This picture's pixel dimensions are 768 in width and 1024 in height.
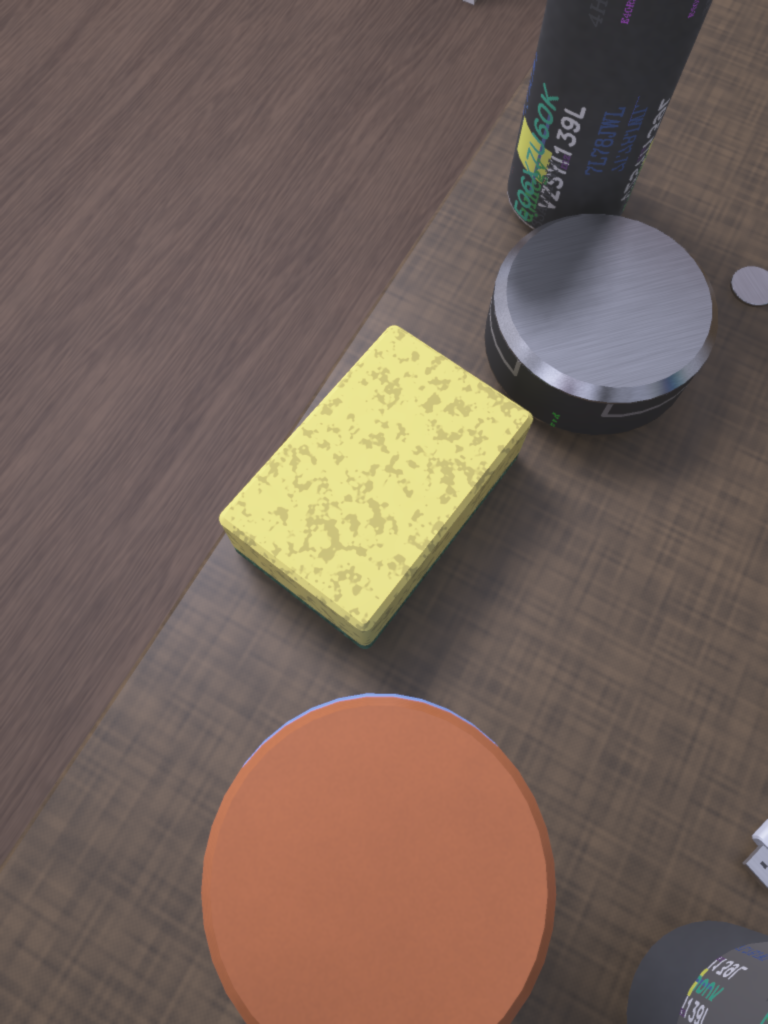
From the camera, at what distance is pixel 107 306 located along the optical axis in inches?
42.65

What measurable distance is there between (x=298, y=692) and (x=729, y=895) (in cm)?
15.6

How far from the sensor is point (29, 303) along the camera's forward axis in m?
1.08

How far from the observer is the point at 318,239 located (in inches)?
44.41

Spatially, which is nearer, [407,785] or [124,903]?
[407,785]

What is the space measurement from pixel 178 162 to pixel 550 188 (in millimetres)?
1022

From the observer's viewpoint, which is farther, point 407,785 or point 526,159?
point 526,159

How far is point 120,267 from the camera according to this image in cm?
110.6

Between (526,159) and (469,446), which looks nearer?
(469,446)

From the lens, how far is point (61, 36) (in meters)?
1.26

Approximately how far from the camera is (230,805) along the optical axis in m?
0.14

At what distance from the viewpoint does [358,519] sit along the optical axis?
0.26 m

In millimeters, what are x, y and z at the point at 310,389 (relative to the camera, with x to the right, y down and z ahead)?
(-99, -165, 1041)

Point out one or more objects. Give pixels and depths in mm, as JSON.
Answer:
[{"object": "sponge", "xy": [376, 484], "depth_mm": 263}, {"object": "jar", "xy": [378, 872], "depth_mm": 140}]

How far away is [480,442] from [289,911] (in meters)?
0.17

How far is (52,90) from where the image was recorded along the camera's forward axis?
122.2cm

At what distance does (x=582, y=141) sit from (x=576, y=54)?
1.30 inches

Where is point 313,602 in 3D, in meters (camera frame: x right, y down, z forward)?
(-0.024, 0.031, 0.264)
